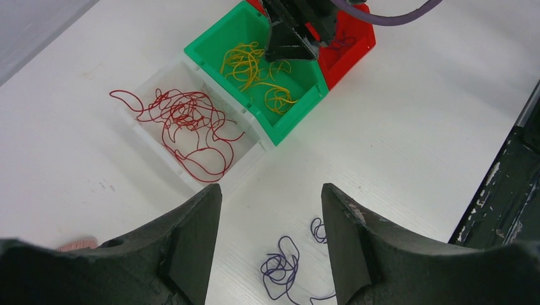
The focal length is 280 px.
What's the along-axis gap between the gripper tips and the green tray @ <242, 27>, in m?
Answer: It's 0.338 m.
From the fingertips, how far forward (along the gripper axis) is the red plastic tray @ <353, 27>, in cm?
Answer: Close to 35.8 cm.
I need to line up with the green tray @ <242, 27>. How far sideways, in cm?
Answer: I'd say 4.4 cm left.
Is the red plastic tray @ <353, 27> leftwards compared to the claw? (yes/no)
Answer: no
